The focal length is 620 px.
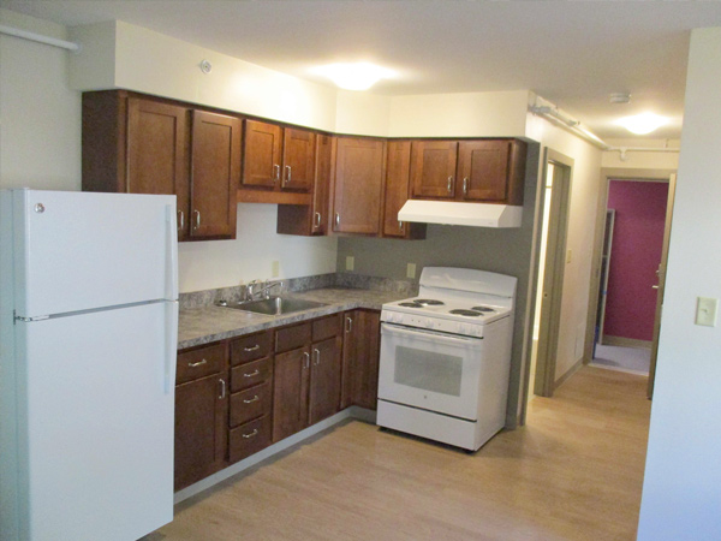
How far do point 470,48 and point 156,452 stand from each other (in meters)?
2.41

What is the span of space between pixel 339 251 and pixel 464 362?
5.42ft

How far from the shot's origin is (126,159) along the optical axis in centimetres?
302

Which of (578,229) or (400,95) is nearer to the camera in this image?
(400,95)

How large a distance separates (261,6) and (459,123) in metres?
2.02

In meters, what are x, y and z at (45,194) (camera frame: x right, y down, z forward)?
(-1.14, -0.28, 2.24)

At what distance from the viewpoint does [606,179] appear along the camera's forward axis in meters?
6.21

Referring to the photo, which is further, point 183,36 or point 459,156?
point 459,156

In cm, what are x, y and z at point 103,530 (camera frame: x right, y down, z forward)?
(-107, 109, 258)

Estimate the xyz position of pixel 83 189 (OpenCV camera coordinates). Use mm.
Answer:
(-1436, -421, 3207)

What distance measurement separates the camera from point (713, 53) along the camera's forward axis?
2.50 metres

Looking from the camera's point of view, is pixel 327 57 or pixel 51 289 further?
pixel 327 57

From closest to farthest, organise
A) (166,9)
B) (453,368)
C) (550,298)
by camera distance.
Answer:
(166,9) → (453,368) → (550,298)

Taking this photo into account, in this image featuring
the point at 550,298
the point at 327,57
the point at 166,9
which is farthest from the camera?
the point at 550,298

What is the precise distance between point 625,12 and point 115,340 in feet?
7.86

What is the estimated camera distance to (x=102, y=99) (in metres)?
3.07

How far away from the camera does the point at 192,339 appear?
3.06 m

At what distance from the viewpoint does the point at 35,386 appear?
7.45ft

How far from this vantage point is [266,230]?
14.6 ft

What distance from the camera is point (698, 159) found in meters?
2.55

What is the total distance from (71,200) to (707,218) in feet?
8.29

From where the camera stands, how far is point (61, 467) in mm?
2389

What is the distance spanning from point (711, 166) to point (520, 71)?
1.29 metres
